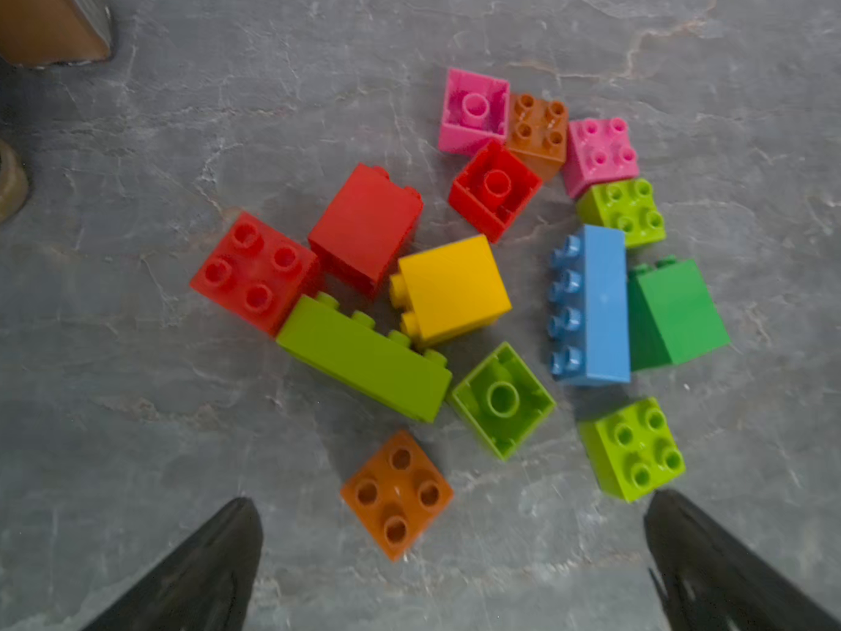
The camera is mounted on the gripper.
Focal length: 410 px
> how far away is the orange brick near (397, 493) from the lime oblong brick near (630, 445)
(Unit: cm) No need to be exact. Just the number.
10
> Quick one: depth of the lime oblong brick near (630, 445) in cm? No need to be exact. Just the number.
17
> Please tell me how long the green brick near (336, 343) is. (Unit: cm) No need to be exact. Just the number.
6
